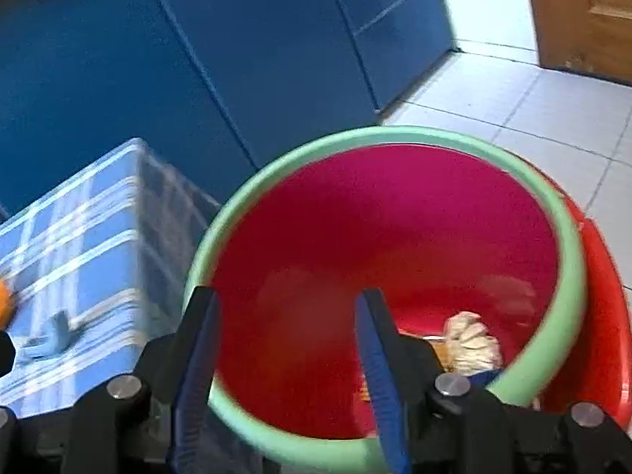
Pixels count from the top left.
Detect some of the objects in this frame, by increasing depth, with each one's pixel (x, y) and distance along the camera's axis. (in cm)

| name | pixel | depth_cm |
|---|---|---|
| blue plastic object | [59, 336] | 26.9 |
| red plastic basin | [442, 232] | 36.9 |

